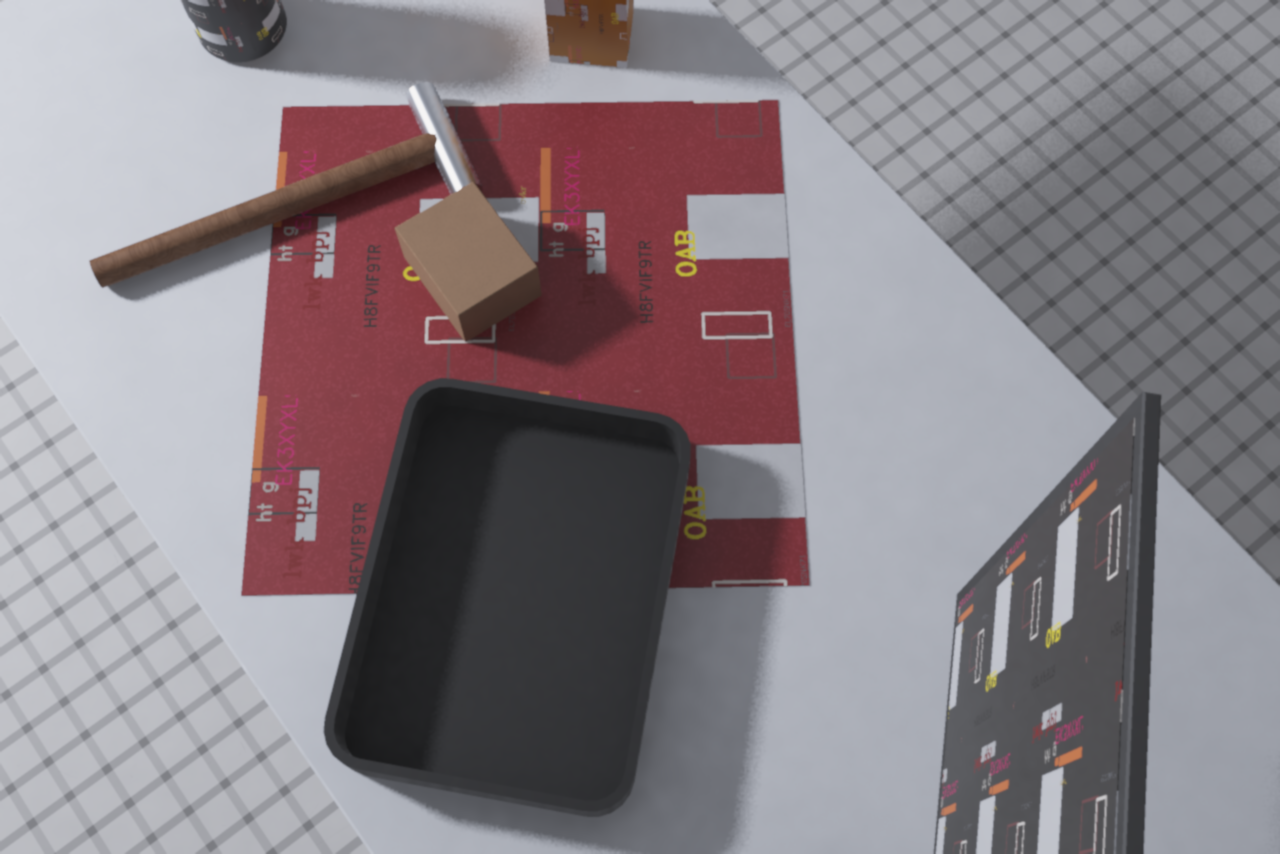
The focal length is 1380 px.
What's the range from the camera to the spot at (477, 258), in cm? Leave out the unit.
109.4
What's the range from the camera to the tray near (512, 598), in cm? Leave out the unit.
104.7
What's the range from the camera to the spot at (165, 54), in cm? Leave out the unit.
122.4
